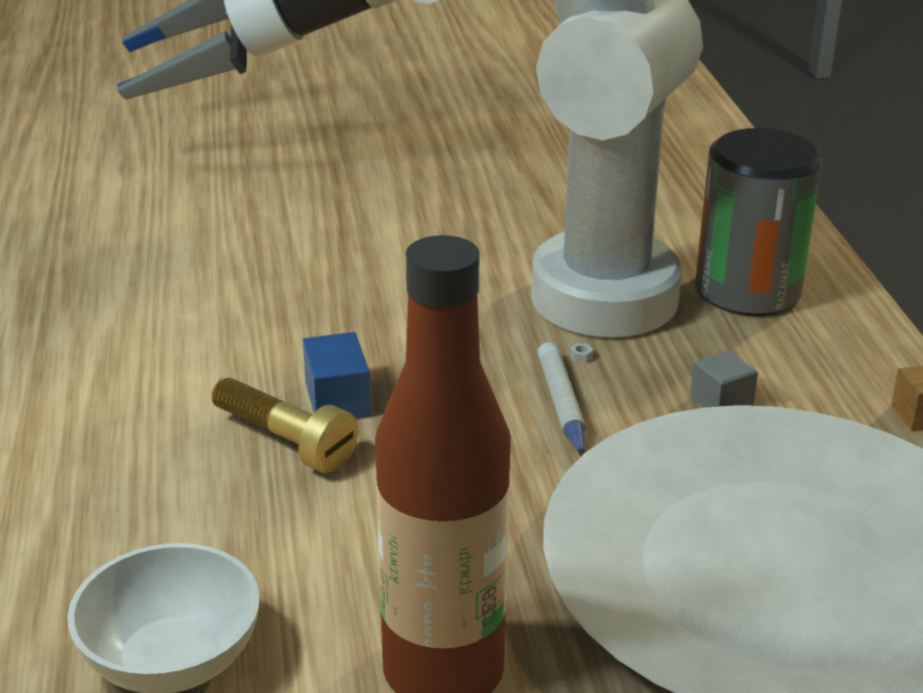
How far off is the marker near (562, 395) from whoever took this picture? [centimetres]
Answer: The depth is 89 centimetres.
How far off is the spot at (854, 122) from whoever took this picture? [centimetres]
Answer: The depth is 291 centimetres.
How far off is the bottle near (443, 488) from whoever took this picture? [centimetres]
Answer: The depth is 62 centimetres.
How far off is the spot at (543, 479) from whoever took this picture? [centimetres]
Answer: The depth is 84 centimetres.
How far off is the can near (757, 220) from whoever took this picture? [centimetres]
Answer: The depth is 95 centimetres.
How far off is the bowl near (164, 616) from whoever took this picture? [centimetres]
Answer: The depth is 74 centimetres.
Which of the spot at (769, 124) or the spot at (287, 174) is the shorter distance from the camera?
Answer: Should be the spot at (287, 174).
In terms of distance from the camera, does the spot at (335, 52) exceed the spot at (766, 539)?
Answer: yes
